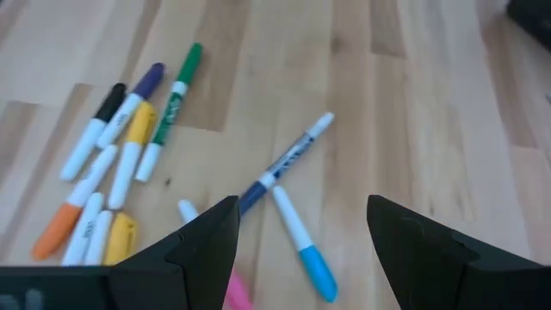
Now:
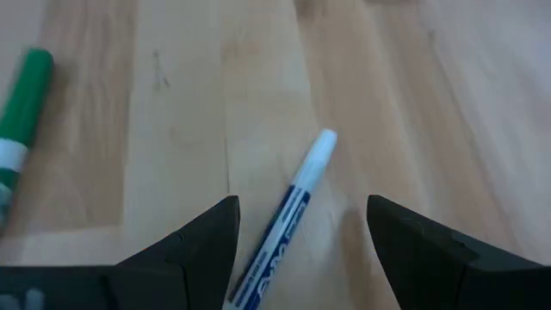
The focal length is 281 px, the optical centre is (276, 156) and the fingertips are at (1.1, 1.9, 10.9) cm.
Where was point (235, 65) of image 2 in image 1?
[289, 70]
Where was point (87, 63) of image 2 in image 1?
[216, 55]
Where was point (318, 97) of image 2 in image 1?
[330, 96]
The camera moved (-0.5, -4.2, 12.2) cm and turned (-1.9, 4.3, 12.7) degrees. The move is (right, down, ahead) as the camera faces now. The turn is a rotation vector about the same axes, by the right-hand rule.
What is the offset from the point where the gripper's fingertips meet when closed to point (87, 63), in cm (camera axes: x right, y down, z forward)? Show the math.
In image 1: (216, 55)
Lens distortion: small
Without the rotation = (216, 55) rotated by (1.9, -4.3, -12.7) degrees = (170, 61)
Shift in x = 170 − 87 = 83 px
Pixels from centre = 170 − 276 = -106 px
Depth = (focal length × move right − pixels from centre × move ahead) ÷ shift = (281 × (-0.5) − (-106) × 12.2) ÷ 83 = (-140.5 − (-1293.2)) ÷ 83 = 1152.7 ÷ 83 = 13.9 cm
Right of the camera ≈ -9.5 cm
Down from the camera ≈ -4.7 cm
Offset = (right, down, depth) − fingertips = (-9.5, -4.7, 13.9) − (1.1, 1.9, 10.9) = (-10.6, -6.6, 3.0) cm
If I closed now, would that point be between the fingertips? no
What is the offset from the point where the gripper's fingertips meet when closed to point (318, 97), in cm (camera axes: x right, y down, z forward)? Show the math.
In image 1: (330, 96)
Lens distortion: small
Without the rotation = (330, 96) rotated by (1.9, -4.3, -12.7) degrees = (293, 79)
Shift in x = 293 − 318 = -25 px
Pixels from centre = 293 − 276 = 17 px
Depth = (focal length × move right − pixels from centre × move ahead) ÷ shift = (281 × (-0.5) − 17 × 12.2) ÷ (-25) = (-140.5 − 207.4) ÷ (-25) = -347.9 ÷ (-25) = 13.9 cm
Right of the camera = (x − centre x) × depth ÷ focal length = (318 − 276) × 13.9 ÷ 281 = 2.1 cm
Down from the camera = (y − centre y) × depth ÷ focal length = (97 − 156) × 13.9 ÷ 281 = -2.9 cm
Offset = (right, down, depth) − fingertips = (2.1, -2.9, 13.9) − (1.1, 1.9, 10.9) = (1.0, -4.8, 3.0) cm
If I closed now, would that point be between the fingertips? no
